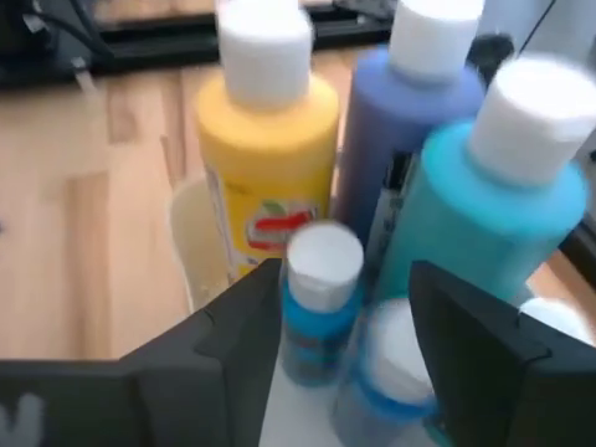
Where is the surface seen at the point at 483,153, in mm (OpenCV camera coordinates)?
(50, -19, 105)

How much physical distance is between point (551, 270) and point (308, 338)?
19.4 centimetres

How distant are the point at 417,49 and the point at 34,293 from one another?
24.7cm

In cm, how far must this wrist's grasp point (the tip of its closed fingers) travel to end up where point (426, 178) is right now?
3.9

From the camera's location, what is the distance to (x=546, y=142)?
94mm

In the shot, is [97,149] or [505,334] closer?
[505,334]

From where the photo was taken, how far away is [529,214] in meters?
0.103

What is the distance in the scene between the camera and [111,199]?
291mm

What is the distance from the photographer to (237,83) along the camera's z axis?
123 mm

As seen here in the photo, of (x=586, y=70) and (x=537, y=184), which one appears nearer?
(x=537, y=184)

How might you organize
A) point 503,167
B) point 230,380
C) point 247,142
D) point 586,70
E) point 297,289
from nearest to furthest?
point 230,380 < point 503,167 < point 247,142 < point 297,289 < point 586,70

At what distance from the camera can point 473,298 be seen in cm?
7.9

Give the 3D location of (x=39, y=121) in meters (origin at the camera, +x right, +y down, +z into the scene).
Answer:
(-0.216, -0.086, 0.343)

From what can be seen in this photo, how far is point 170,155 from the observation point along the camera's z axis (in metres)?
0.321

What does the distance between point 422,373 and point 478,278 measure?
34mm

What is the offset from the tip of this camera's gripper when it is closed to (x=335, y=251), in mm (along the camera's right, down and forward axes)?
(-1, -9, 36)

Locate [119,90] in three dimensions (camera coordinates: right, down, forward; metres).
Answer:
(-0.163, -0.122, 0.374)

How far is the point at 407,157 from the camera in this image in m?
0.137

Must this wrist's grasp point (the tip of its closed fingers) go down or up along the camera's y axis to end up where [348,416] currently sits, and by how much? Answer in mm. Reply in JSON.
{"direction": "down", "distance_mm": 64}

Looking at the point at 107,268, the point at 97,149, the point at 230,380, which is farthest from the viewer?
the point at 97,149

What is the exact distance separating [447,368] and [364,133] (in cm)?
8.8

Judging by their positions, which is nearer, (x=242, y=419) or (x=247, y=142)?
(x=242, y=419)

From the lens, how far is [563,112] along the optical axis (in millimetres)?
94

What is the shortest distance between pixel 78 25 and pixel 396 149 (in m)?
0.368

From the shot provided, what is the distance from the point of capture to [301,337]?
0.544 feet

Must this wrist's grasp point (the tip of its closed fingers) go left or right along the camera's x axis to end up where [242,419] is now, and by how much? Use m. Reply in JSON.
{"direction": "left", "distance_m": 0.025}

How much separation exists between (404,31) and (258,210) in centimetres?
7.7
